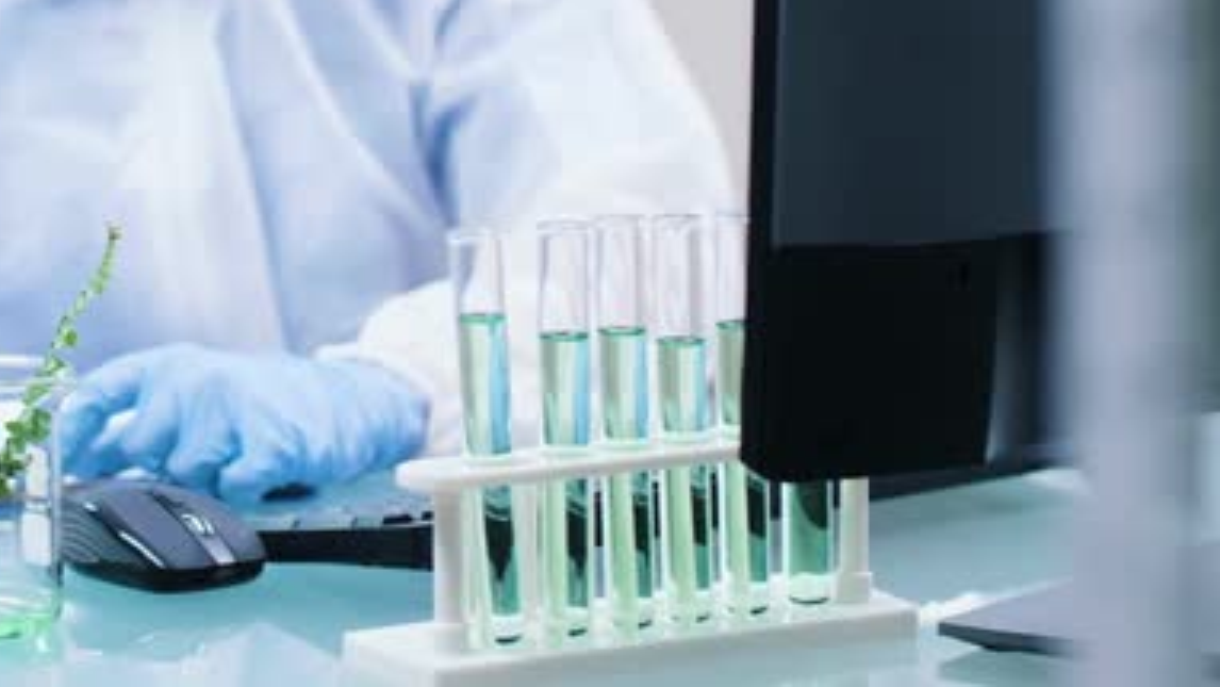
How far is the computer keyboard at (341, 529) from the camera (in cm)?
180.0
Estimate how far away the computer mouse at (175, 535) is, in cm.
178.0
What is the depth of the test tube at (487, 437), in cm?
159.8
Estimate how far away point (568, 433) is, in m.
1.617
